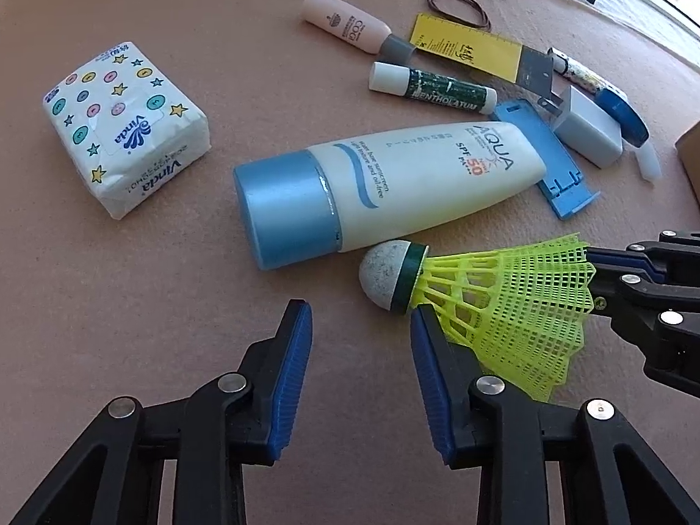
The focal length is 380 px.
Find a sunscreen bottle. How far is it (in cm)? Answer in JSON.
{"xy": [388, 187], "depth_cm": 13.4}
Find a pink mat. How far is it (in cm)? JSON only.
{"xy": [116, 286], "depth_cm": 12.3}
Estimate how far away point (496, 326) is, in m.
0.116
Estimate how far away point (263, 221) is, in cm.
11.9
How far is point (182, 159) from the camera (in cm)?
14.1
